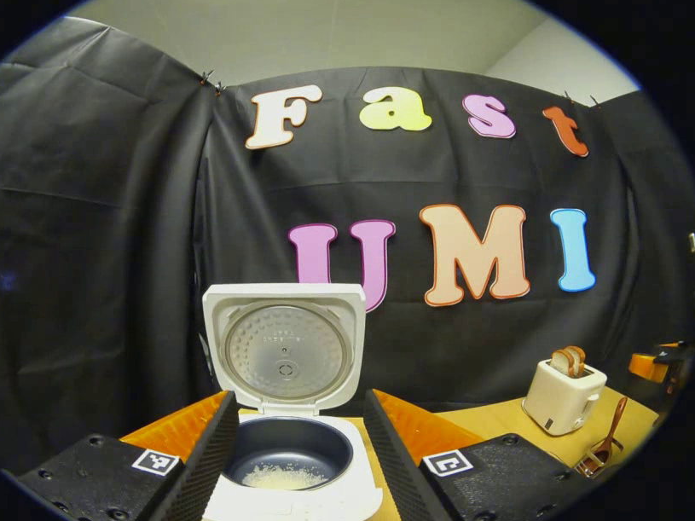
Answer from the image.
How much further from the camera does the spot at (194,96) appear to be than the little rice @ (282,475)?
44.3 cm.
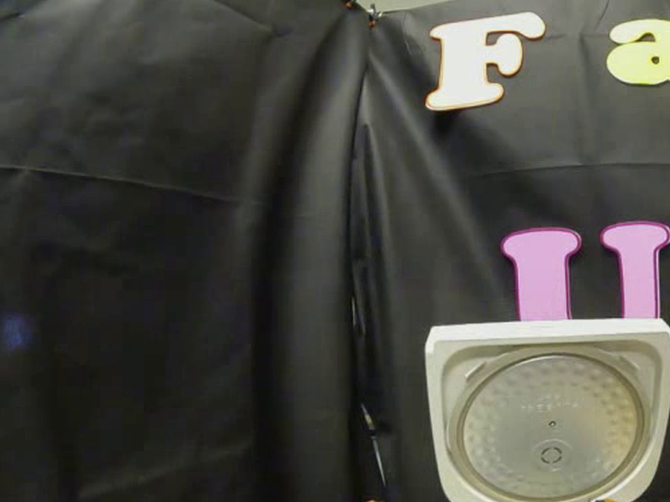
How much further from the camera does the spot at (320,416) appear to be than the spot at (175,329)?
18.4 cm.
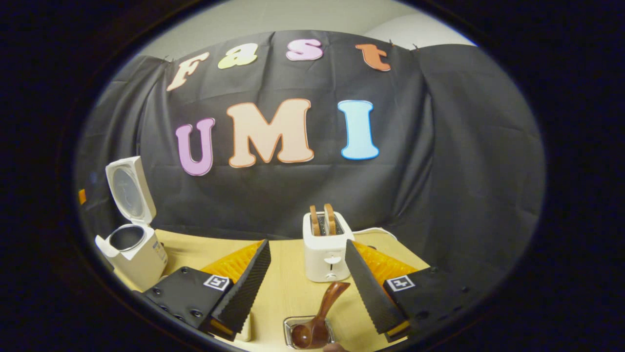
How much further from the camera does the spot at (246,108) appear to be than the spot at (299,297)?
29.3 cm.
